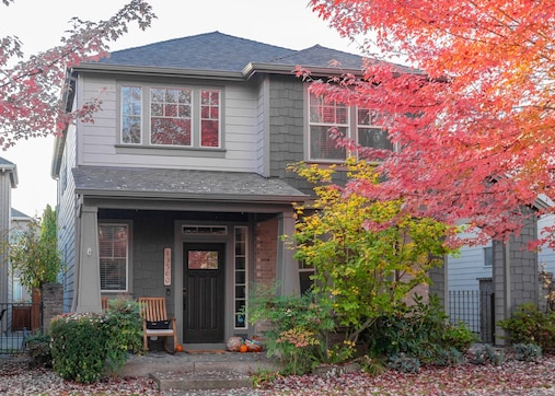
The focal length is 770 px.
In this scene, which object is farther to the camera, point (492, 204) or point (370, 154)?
point (370, 154)

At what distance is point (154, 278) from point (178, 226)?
3.69 ft

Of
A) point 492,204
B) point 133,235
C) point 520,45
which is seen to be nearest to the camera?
point 520,45

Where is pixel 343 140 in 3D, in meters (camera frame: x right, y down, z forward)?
(1.04, -0.91, 12.21)

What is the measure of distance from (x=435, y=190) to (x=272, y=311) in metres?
3.93

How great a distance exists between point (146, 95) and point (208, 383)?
6.26m

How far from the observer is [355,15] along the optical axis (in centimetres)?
941

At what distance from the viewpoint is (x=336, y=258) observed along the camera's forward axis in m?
13.2

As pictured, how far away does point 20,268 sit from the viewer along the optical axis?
21.9 meters

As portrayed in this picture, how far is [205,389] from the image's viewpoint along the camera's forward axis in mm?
11477

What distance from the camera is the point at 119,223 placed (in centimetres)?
1499

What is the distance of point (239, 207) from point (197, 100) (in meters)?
2.90

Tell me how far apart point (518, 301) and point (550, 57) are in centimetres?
932

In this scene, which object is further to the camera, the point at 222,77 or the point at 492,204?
the point at 222,77

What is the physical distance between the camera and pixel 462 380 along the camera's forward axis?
1227 centimetres

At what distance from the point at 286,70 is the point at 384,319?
517 centimetres

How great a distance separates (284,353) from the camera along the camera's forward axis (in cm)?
1265

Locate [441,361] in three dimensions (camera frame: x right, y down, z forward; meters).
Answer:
(2.90, 2.89, 13.80)

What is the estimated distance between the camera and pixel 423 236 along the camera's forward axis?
13143 mm

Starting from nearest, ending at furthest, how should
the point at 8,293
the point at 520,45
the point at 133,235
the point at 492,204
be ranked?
the point at 520,45
the point at 492,204
the point at 133,235
the point at 8,293

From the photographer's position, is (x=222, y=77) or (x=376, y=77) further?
(x=222, y=77)

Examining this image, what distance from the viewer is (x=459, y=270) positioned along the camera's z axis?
23926 mm

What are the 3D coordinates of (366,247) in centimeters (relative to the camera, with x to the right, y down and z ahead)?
(146, 82, 1276)
